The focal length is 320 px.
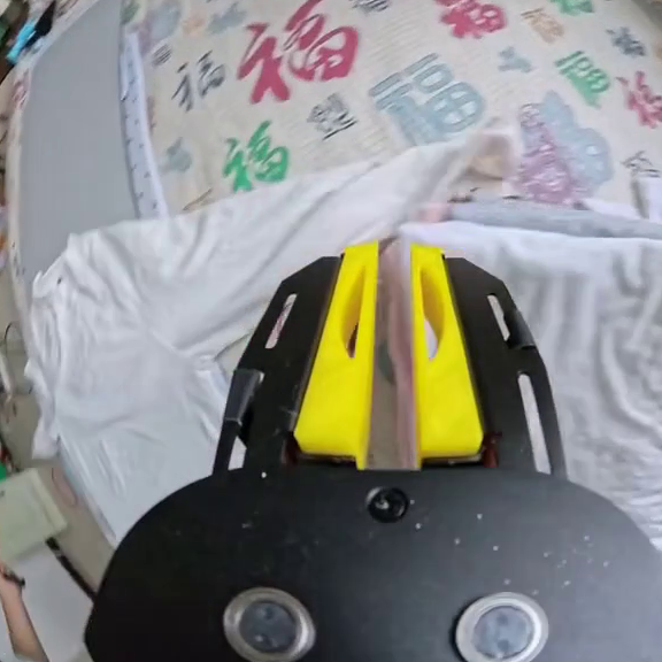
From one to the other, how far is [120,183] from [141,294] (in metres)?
0.263

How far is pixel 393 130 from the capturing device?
467mm

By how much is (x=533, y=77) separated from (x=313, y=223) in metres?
0.510

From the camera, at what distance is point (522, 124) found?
0.418 m

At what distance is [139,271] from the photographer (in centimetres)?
60.5

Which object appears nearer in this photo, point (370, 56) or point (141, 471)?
point (370, 56)

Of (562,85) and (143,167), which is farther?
(143,167)

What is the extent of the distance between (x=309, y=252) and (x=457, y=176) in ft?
0.891

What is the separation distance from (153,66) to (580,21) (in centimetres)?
104.5

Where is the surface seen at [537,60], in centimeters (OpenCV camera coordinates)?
(38.6, -51.3, 38.9)

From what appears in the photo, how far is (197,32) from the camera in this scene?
0.538 metres

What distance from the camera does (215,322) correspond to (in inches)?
22.38

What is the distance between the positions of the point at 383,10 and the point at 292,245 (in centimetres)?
52.5

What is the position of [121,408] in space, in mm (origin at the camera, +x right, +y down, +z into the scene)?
(-460, 186, 646)

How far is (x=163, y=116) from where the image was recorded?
0.575 metres

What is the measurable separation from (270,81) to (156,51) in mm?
405

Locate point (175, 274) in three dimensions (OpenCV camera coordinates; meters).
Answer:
(-0.298, -0.095, 0.583)

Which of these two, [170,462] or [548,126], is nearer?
[548,126]

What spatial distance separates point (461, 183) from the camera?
1.491ft

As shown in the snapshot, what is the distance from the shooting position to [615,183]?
0.394 metres

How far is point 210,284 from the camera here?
0.561 meters
